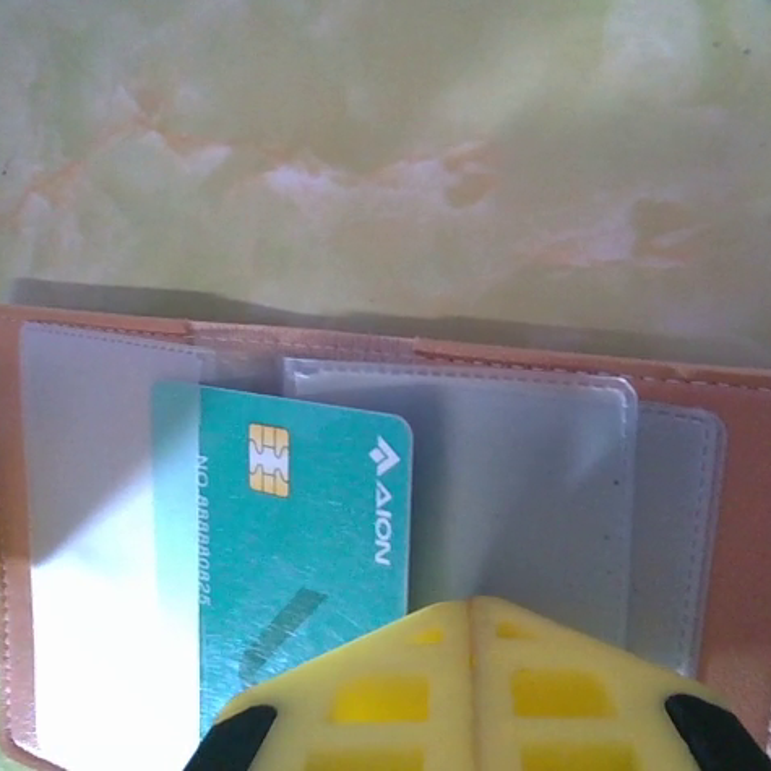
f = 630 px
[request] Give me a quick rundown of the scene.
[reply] An open brown card holder with clear sleeves lies on a pale, marbled yellow-green surface. A teal card is partly tucked into the left sleeve, and bright light falls on the lower left. The yellow and black gripper reaches in from the bottom edge.
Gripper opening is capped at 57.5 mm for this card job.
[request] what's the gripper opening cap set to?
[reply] 57.5 mm
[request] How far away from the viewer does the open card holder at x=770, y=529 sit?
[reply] Around 84 millimetres
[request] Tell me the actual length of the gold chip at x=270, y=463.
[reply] Around 12 millimetres
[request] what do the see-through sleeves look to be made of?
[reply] Clear, flexible plastic
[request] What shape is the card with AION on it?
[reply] It's a flat rectangle with rounded corners.
